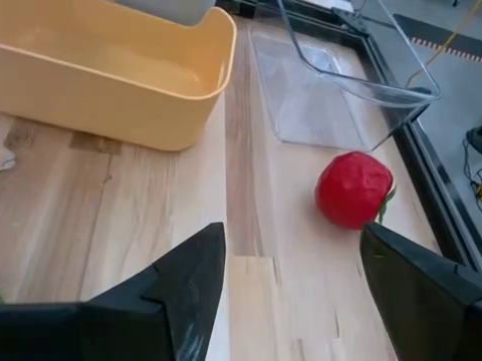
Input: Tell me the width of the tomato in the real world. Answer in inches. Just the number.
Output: 2.5
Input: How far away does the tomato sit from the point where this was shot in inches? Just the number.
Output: 10.7
